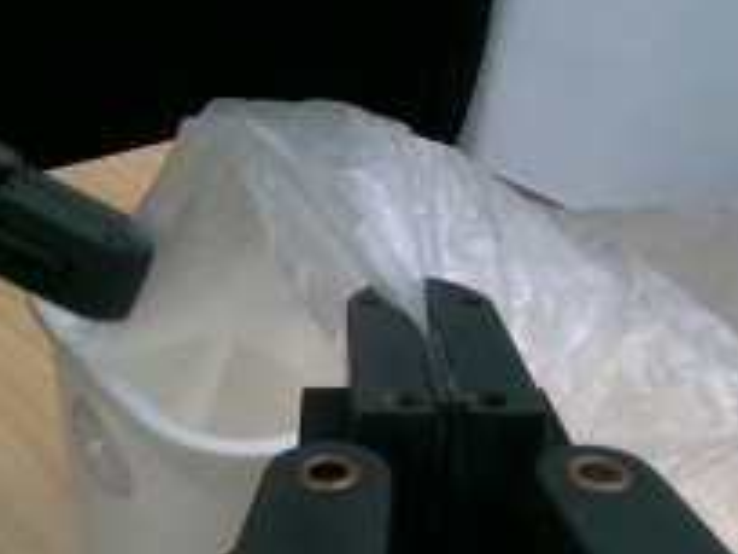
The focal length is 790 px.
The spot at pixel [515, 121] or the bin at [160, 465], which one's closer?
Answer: The bin at [160, 465].
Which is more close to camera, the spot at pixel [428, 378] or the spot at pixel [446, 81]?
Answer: The spot at pixel [428, 378].
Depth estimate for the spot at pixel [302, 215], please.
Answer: ~138 mm.
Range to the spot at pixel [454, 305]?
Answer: ~104 mm.
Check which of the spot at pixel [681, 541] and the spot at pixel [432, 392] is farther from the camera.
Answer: The spot at pixel [432, 392].
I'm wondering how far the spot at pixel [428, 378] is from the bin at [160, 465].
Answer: ~146 mm.
